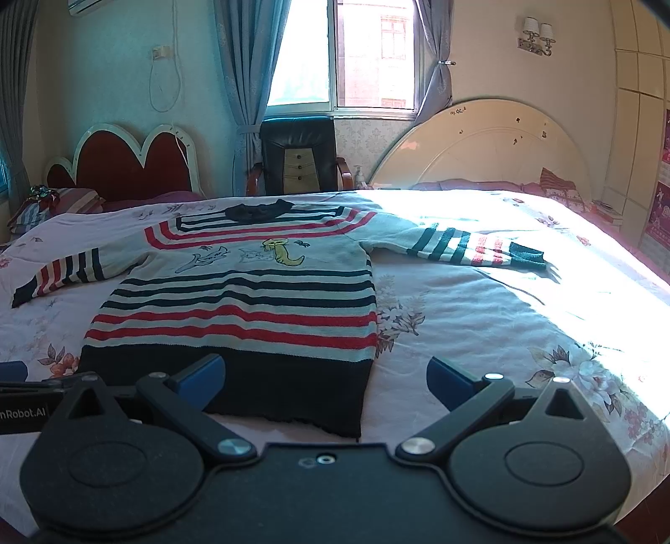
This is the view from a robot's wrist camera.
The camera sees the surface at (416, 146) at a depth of 1.8 m.
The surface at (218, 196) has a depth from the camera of 1.9 m.
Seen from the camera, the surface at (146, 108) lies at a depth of 1.6 m.
